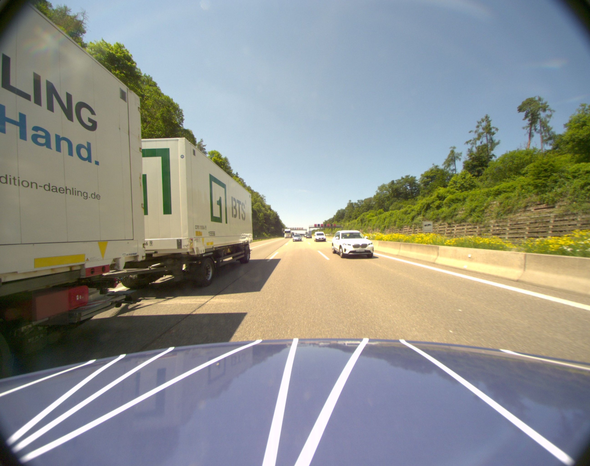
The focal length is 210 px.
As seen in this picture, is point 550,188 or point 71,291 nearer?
point 71,291

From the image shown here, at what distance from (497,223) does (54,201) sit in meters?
43.0

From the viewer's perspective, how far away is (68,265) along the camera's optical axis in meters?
2.48

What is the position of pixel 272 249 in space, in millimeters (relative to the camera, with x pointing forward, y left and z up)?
(22772, 2602, -1510)

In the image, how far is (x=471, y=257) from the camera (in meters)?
7.50

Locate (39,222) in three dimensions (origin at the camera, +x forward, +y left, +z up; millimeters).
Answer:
(2217, 2742, 141)

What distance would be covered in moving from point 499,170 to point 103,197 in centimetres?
5147

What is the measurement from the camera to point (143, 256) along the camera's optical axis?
364cm

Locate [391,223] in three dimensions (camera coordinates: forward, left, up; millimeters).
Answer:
(66404, -30479, 3943)

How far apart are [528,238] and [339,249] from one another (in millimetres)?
29788

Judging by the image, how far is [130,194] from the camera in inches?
135

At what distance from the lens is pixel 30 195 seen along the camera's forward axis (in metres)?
2.14

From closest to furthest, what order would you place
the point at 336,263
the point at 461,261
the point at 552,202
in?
the point at 461,261 < the point at 336,263 < the point at 552,202

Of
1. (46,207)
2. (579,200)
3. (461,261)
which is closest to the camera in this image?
(46,207)

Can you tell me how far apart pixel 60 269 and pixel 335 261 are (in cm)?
1081

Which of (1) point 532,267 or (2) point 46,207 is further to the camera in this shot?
(1) point 532,267

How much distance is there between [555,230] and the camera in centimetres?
2354

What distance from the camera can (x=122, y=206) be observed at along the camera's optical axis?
3254 mm

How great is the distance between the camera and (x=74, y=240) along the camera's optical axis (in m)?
2.55

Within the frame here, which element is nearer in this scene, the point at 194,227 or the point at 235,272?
the point at 194,227

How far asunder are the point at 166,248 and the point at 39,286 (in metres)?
3.06

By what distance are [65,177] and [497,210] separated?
43.1 metres

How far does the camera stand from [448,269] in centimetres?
835
